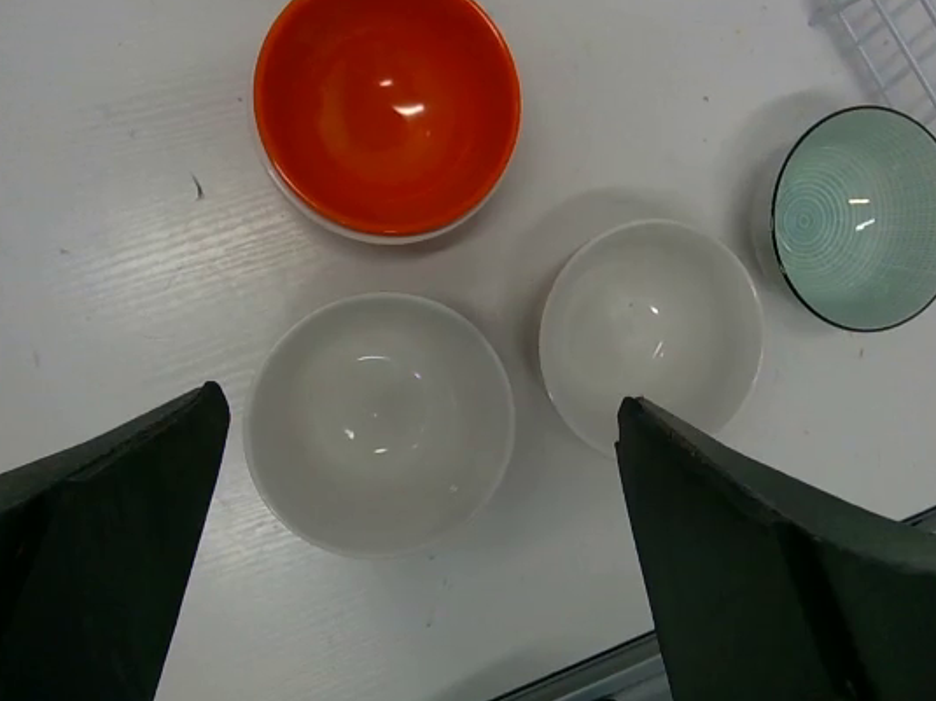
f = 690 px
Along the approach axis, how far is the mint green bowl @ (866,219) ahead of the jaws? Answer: Still 21.7 cm.
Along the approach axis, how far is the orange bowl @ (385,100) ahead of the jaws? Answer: Still 19.8 cm.
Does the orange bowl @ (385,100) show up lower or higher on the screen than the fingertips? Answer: In the photo, the orange bowl @ (385,100) appears higher than the fingertips.
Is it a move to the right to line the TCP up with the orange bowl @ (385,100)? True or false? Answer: False.
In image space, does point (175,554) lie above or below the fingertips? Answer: In the photo, point (175,554) is below the fingertips.
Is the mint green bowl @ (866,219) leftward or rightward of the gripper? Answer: Hmm, right.
